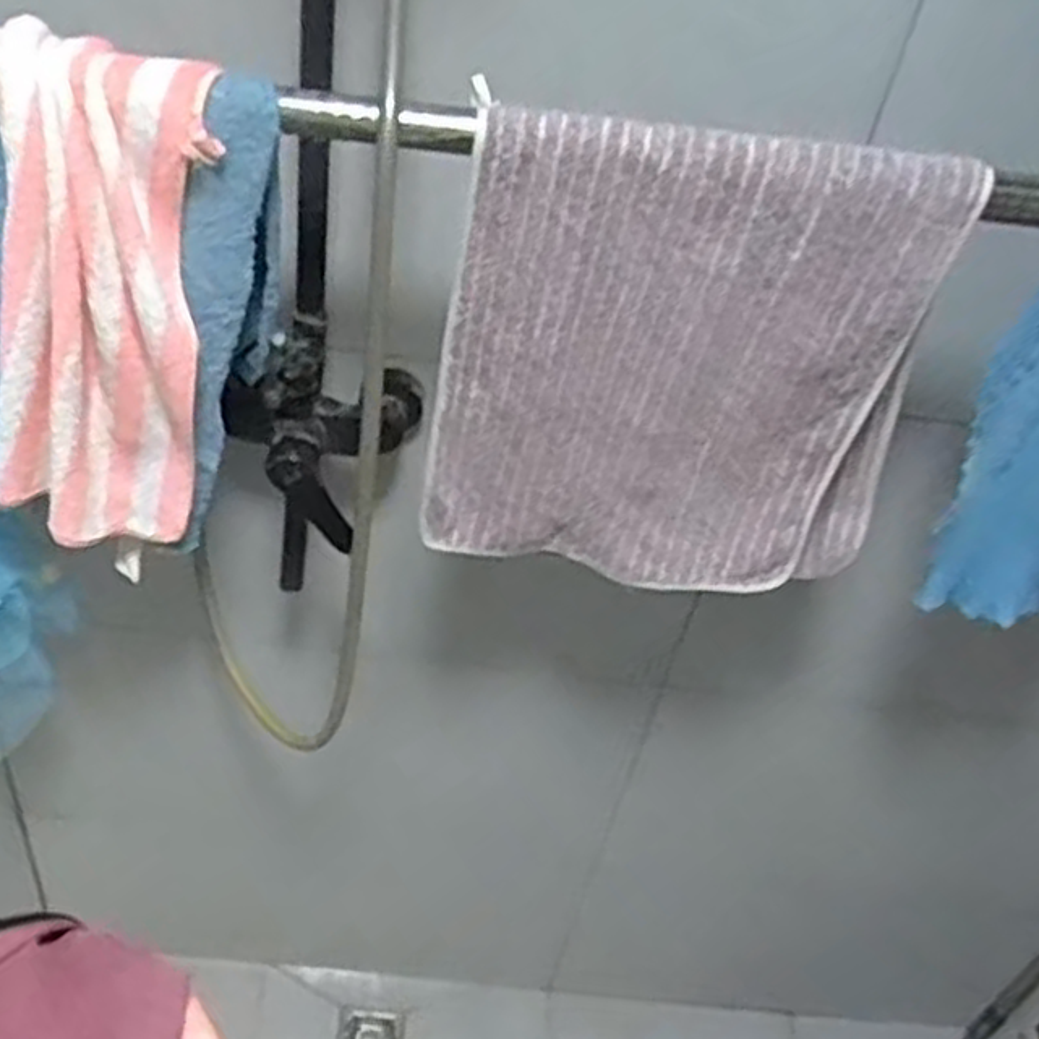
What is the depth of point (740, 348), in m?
0.78
